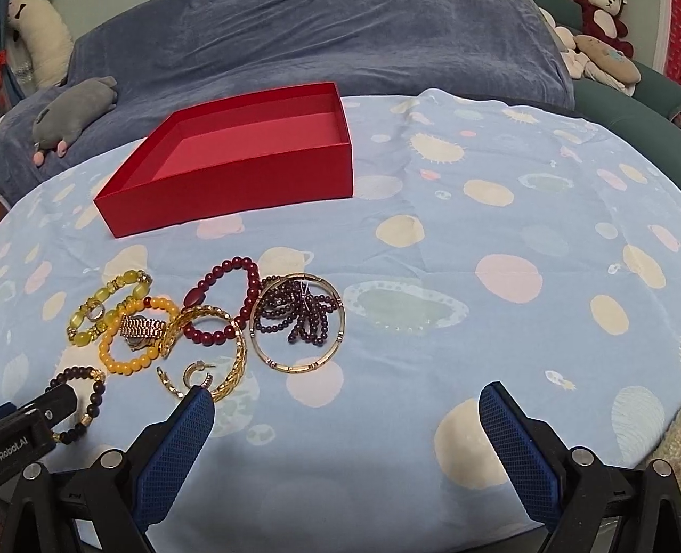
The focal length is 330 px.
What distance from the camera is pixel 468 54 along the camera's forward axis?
974 millimetres

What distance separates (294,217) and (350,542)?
22.7 centimetres

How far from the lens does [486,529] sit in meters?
0.102

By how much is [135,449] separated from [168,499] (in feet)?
0.055

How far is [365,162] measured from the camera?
32.1cm

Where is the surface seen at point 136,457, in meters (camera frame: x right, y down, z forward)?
(-0.055, 0.047, 0.065)

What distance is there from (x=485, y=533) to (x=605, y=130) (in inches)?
26.82

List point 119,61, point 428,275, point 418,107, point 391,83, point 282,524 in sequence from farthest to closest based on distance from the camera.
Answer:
point 119,61 > point 391,83 > point 418,107 > point 428,275 > point 282,524

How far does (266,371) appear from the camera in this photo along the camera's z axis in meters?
0.170

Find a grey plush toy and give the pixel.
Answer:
[74, 110]

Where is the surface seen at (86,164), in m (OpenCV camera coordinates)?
(-0.507, -0.234, 0.488)

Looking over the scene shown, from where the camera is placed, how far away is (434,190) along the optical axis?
277mm

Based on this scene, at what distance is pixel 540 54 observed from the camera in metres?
0.922

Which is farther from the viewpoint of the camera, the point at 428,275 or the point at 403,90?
the point at 403,90

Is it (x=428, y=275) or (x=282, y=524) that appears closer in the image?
(x=282, y=524)

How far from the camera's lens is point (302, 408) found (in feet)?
0.505

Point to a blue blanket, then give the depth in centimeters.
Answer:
(319,25), 101.7 centimeters

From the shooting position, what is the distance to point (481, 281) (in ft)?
0.660

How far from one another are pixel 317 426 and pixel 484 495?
8.6 centimetres
